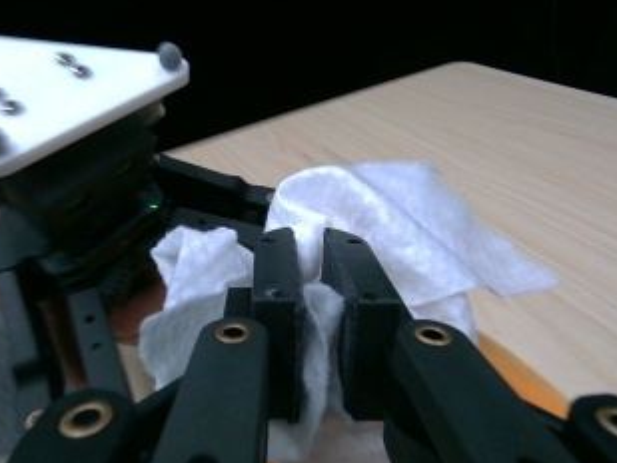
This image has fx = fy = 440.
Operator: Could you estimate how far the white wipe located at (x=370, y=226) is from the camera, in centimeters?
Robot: 10.6 centimeters
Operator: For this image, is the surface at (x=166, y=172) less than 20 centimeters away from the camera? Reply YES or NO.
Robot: YES
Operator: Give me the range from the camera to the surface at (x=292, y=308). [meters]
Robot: 0.075 meters
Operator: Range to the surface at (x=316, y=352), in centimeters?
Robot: 8.3 centimeters
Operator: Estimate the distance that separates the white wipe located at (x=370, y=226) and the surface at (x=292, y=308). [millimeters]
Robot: 39 millimeters
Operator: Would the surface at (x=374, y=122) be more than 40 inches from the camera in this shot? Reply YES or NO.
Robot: NO
